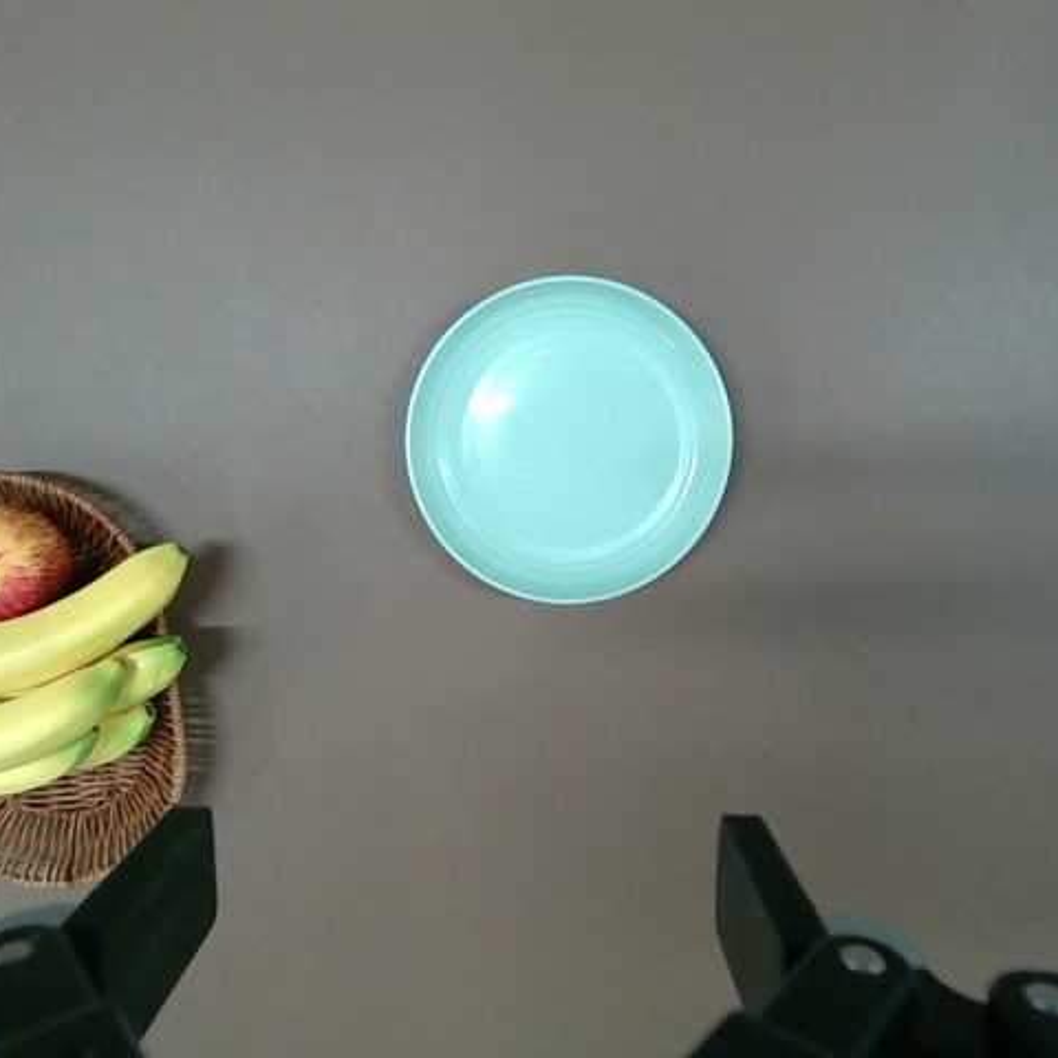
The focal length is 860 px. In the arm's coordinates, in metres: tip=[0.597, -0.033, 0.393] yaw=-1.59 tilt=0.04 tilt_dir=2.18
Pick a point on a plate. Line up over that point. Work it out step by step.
Plate: pixel (569, 437)
Where the gripper would land: (527, 569)
Offset right in the picture ≈ 0.028 m
Offset up in the picture ≈ 0.083 m
Picture right, in the arm's axes = (cos(yaw), sin(yaw)) = (cos(-1.59), sin(-1.59)) = (-0.019, -1.000)
Picture up, in the arm's axes = (-sin(yaw), cos(yaw)) = (1.000, -0.019)
Move = offset right × picture right + offset up × picture up = 0.028 × (-0.019, -1.000) + 0.083 × (1.000, -0.019) = (0.082, -0.030) m
New position = tip + move = (0.597, -0.033) + (0.082, -0.030) = (0.679, -0.063) m
Length of the move = √(0.082² + (-0.030)²) = 0.087 m
Lined up before moving (within 0.02 m)? 0.087 ≥ 0.02, so no
